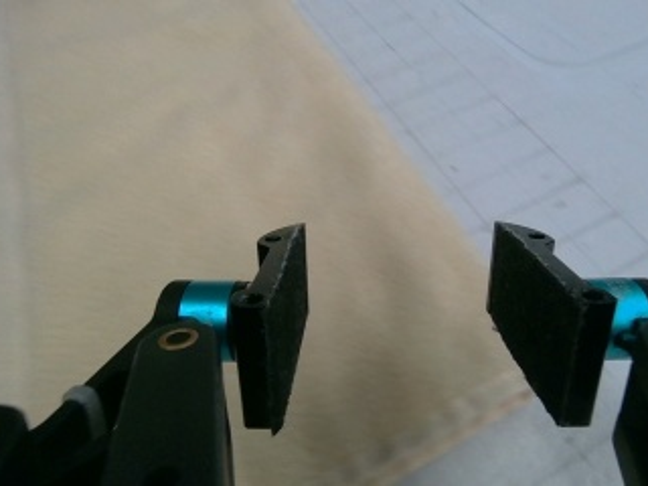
**depth check: the point at (381, 428) beyond the towel at (128, 152)? True or false?**
False.

**Verify: the point at (150, 120) has smaller depth from the camera than the point at (458, 462). True or false?**
False.

**At what distance from the camera does the point at (219, 290) appear? No need to be exact. Reply in plain English.**
The z-distance from the camera to the point at (219, 290) is 8 centimeters.

**what is distance of the point at (422, 377) to the camera
No need to be exact. Reply in plain English.**
The camera is separated from the point at (422, 377) by 14 centimeters.

**between the point at (302, 160) and the point at (211, 65) which is further from camera
Reply in plain English.**
Between the point at (302, 160) and the point at (211, 65), the object deeper in the scene is the point at (211, 65).

